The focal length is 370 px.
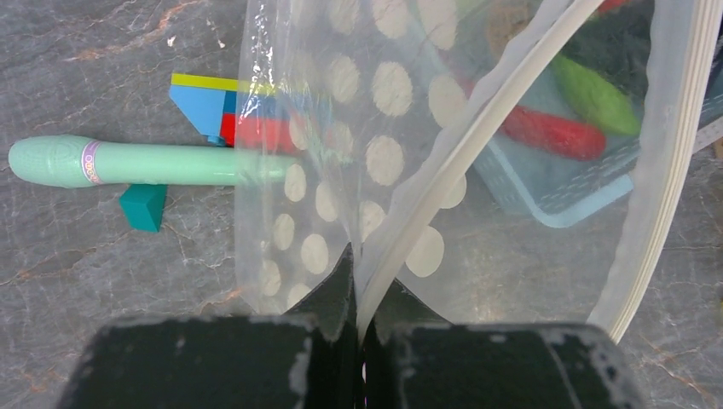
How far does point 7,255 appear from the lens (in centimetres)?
33.0

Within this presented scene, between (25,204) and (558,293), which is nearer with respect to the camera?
(558,293)

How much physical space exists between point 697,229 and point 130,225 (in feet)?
1.617

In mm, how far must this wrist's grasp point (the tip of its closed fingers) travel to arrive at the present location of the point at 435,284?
183

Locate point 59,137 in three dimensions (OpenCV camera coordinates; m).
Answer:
(-0.254, -0.056, 0.300)

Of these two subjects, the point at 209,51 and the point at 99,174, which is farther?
the point at 209,51

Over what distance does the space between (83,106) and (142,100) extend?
56 mm

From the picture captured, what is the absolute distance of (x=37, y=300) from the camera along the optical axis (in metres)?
0.327

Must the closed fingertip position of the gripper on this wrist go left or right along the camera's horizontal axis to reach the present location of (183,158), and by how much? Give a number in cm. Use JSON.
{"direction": "left", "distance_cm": 14.7}

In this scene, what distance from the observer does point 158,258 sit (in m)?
0.325

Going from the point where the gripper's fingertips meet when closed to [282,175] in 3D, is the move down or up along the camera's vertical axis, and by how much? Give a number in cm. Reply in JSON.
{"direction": "up", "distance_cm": 4.3}

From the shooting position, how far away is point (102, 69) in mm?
336

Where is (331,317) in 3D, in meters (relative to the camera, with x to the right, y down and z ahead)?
(-0.008, 0.024, 0.079)

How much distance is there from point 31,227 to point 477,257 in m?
0.400

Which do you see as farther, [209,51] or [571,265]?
[209,51]

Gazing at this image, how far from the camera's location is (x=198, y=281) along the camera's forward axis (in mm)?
323

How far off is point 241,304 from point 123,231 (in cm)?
12.6

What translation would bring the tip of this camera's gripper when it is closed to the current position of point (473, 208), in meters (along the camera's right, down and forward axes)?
(0.093, -0.016, 0.168)

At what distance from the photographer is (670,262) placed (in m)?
0.309

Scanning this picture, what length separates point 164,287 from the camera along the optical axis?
323 millimetres

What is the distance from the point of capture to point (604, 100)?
0.929 ft

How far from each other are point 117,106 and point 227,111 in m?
0.121

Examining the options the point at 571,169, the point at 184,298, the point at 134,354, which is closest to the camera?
the point at 134,354

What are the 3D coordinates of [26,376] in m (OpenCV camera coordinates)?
(-0.302, 0.151, 0.324)

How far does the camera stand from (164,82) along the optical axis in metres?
0.333

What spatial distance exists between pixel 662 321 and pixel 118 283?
0.470 meters

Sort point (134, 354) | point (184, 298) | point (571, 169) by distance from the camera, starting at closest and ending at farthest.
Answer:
point (134, 354) < point (571, 169) < point (184, 298)
